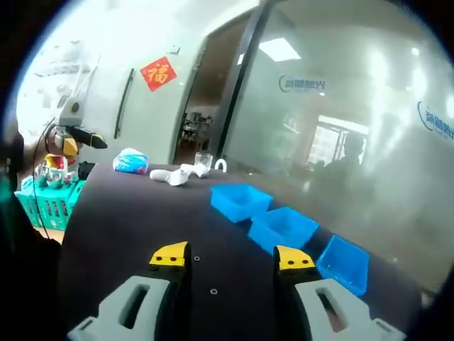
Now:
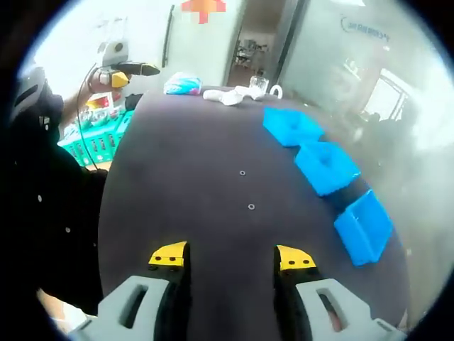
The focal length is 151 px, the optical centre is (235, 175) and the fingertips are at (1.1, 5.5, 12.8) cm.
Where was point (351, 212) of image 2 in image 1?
[321, 264]
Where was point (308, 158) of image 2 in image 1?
[262, 230]
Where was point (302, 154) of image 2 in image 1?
[255, 228]
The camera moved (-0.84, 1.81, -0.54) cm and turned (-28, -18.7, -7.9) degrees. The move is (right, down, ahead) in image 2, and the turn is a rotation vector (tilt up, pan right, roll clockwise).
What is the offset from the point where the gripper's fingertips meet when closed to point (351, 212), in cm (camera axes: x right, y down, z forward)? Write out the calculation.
Same point in image 1: (321, 264)
Lens distortion: too large to triangulate
Estimated depth: about 20.0 cm
Right of the camera: about 20.4 cm
Down from the camera: about 6.5 cm
From the fingertips = (right, down, depth) - fingertips = (20.4, 6.5, 20.0) - (1.1, 5.5, 12.8) = (19.3, 1.0, 7.2) cm
Between the fingers? no
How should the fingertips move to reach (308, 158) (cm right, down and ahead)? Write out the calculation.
Same point in image 1: (262, 230)
Lens distortion: small
Corrected for the turn = (262, 230) rotated by (28, 18.7, 7.9) degrees = (312, 162)
Parallax in x = 312 - 308 = 4 px, too small to triangulate
Estimated depth: about 29.2 cm
Right of the camera: about 15.7 cm
Down from the camera: about -3.5 cm
From the fingertips = (right, down, depth) - fingertips = (15.7, -3.5, 29.2) - (1.1, 5.5, 12.8) = (14.6, -9.0, 16.4) cm
Between the fingers? no
